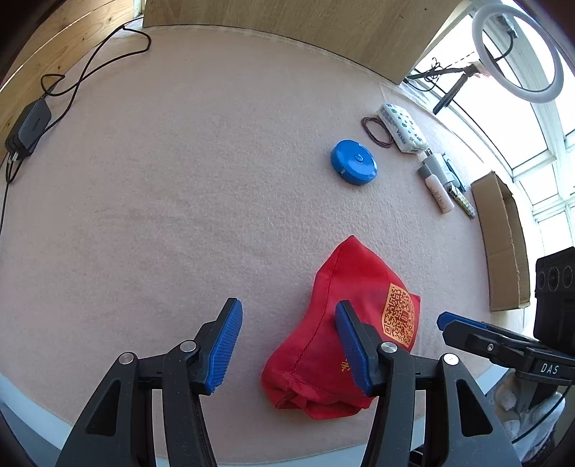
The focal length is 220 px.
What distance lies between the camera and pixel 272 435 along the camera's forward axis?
0.403 ft

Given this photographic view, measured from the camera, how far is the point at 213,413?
116mm

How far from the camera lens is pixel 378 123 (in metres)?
0.25

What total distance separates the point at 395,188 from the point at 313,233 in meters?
0.13

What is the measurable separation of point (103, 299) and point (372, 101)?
1.312 ft

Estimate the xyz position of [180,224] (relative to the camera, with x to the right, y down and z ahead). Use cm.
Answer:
(-7.7, -1.5, 14.4)

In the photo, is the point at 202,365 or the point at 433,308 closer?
the point at 202,365

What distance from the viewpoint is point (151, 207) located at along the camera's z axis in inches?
5.49

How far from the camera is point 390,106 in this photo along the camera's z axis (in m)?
0.24

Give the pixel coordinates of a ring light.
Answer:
[518,50]

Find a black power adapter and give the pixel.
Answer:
[28, 125]

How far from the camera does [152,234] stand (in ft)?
0.45

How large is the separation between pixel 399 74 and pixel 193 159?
0.46 metres

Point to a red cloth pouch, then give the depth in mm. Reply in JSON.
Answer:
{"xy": [320, 340], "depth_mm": 116}

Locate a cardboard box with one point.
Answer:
(503, 240)

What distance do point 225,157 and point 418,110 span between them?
0.41 m

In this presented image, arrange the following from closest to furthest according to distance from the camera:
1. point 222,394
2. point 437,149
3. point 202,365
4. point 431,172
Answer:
point 202,365, point 222,394, point 431,172, point 437,149

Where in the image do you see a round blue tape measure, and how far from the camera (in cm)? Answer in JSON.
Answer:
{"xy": [354, 161], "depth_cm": 19.6}

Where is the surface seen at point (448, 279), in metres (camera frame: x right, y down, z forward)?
(0.202, 0.043, 0.225)

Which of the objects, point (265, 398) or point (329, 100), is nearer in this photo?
point (265, 398)

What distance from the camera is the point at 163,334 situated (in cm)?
12.2

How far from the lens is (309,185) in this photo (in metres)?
0.19
